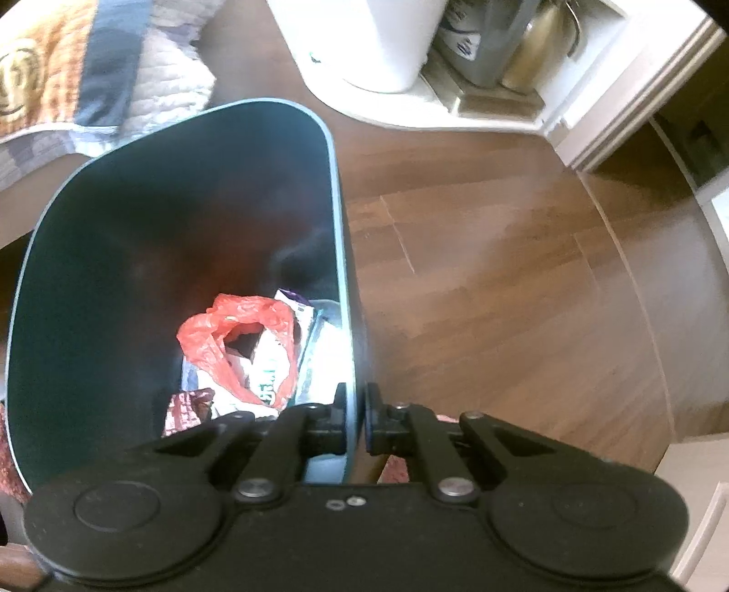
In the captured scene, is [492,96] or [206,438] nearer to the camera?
[206,438]

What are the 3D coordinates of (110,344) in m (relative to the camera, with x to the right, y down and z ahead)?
(-0.202, 0.025, 0.218)

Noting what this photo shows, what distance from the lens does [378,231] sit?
0.496 metres

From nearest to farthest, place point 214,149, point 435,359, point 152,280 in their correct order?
1. point 214,149
2. point 152,280
3. point 435,359

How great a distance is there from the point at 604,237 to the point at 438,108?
0.470 meters

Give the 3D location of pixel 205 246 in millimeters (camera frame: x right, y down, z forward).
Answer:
(-132, -57, 263)

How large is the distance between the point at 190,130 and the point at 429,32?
1.827 ft

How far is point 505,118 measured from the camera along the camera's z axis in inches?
24.67

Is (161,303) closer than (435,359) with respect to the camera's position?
Yes

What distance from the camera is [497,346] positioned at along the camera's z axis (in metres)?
0.478

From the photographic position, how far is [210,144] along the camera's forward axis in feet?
0.562

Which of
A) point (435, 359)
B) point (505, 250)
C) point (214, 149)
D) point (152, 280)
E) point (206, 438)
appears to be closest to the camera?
point (206, 438)

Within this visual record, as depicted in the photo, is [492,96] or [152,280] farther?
[492,96]

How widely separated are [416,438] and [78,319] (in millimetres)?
249

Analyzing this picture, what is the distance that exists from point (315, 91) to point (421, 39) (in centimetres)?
23.2

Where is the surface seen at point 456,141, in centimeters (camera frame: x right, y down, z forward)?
(19.0, -34.1, 59.3)

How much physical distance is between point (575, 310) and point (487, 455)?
1.927ft

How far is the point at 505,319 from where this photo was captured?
0.494 m

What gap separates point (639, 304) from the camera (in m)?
0.583

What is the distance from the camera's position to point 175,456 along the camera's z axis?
2.45 inches

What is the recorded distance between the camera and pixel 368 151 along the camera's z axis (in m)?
0.541

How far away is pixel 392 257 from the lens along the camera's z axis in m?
0.487

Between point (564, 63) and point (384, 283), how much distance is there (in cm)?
64.3
